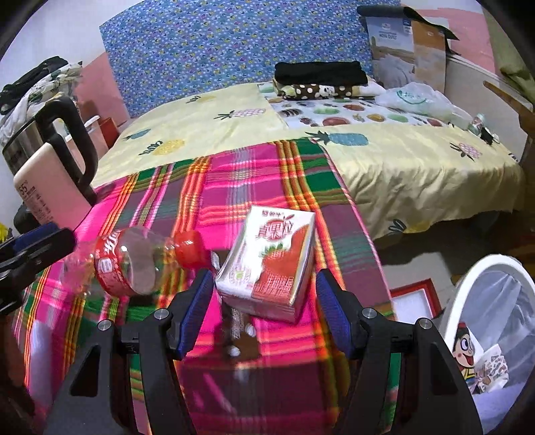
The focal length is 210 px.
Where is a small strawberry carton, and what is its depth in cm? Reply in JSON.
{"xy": [262, 278], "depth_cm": 12.0}
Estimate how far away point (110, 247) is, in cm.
12.8
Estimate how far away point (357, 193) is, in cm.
38.8
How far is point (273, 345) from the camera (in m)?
0.122
